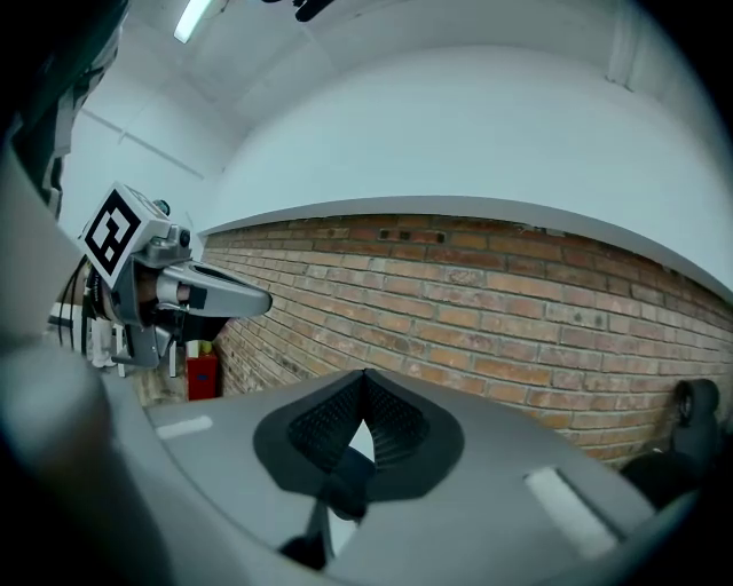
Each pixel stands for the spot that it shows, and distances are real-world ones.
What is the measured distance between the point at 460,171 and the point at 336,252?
509mm

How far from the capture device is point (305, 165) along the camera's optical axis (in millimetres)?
687

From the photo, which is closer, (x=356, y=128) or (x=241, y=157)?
(x=356, y=128)

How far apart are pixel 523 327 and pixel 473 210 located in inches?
13.64

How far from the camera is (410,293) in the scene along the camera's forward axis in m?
0.518

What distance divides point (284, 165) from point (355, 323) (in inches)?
36.37

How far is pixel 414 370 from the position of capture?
0.465 meters

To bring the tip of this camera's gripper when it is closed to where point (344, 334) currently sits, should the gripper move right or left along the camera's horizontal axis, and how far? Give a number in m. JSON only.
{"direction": "left", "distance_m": 0.071}

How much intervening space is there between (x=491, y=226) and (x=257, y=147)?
1.966 metres

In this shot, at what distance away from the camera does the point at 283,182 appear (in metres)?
0.739

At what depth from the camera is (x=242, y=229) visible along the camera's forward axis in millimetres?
1172

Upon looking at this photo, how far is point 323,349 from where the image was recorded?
612 millimetres

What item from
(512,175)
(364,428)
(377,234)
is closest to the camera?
(512,175)

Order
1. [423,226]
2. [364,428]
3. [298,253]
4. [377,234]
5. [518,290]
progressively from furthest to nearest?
[298,253] → [377,234] → [423,226] → [364,428] → [518,290]

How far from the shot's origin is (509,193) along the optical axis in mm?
315

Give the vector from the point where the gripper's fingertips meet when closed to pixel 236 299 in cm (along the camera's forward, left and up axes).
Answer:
(1.3, 9.7, 4.4)

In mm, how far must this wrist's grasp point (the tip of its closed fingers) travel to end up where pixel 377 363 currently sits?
451

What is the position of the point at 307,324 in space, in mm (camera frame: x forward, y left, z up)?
(668, 237, -149)

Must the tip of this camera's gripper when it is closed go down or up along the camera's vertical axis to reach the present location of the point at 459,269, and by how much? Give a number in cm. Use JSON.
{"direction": "up", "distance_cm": 10.6}

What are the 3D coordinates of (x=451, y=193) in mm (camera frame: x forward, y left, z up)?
(379, -214, 235)

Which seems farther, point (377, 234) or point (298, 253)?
point (298, 253)

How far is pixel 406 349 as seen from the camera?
48.9 cm

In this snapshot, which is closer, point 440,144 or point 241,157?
point 440,144

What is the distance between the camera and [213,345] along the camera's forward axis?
1060 millimetres

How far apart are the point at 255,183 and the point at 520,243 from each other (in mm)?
1397

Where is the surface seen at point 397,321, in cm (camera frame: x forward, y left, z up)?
(51.8, -9.6, -10.3)

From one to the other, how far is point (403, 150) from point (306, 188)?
40.5 cm
